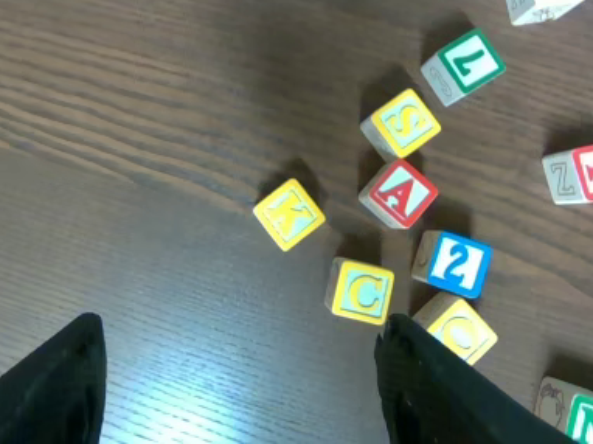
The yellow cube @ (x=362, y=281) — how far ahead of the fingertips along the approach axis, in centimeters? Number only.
14.8

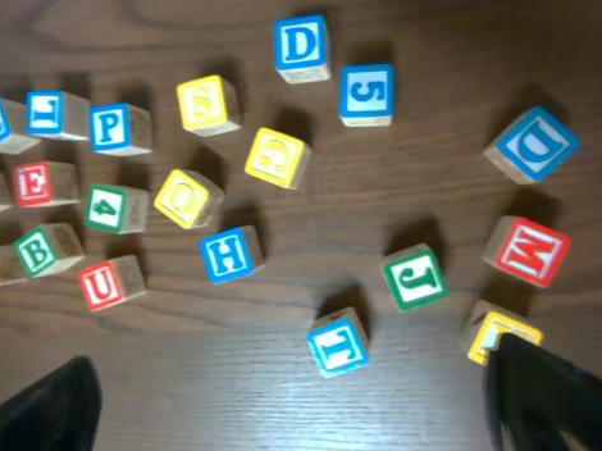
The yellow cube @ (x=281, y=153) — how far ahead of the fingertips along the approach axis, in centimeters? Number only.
17.9

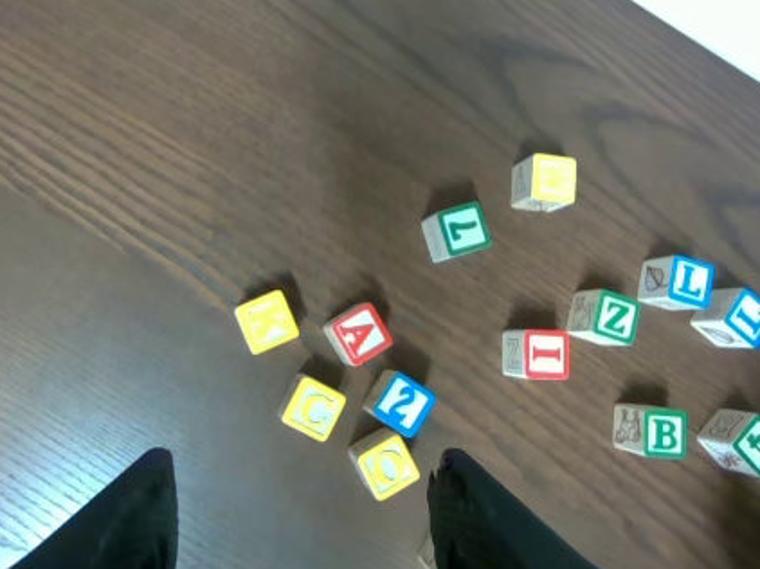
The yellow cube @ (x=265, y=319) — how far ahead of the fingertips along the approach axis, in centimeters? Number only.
23.0

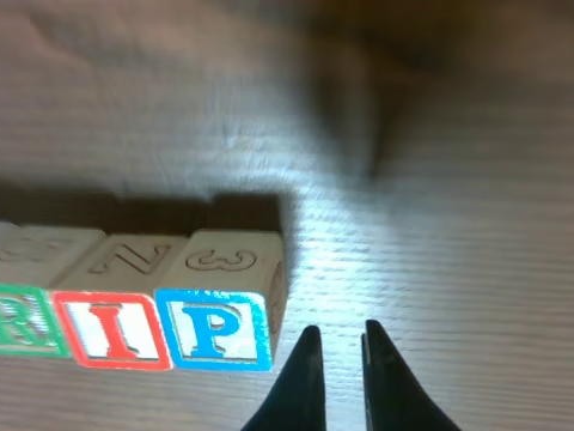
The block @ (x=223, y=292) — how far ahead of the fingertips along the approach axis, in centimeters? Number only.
1.2

